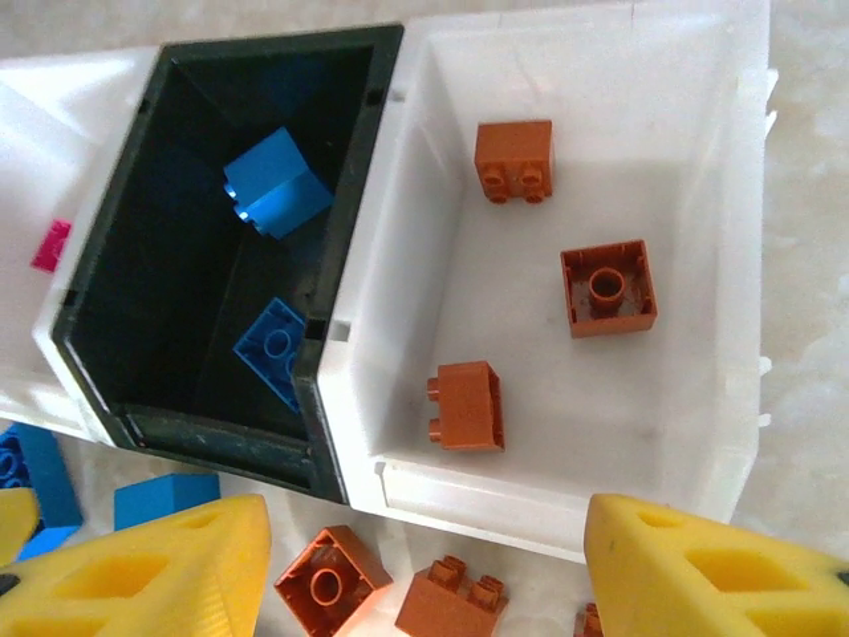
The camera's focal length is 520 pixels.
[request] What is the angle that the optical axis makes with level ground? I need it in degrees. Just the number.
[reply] 65
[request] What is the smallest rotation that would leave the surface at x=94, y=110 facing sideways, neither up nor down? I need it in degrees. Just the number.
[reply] 0
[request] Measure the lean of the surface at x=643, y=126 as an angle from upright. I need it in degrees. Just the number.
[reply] 1
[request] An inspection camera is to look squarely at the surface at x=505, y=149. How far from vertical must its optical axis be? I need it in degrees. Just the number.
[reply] 4
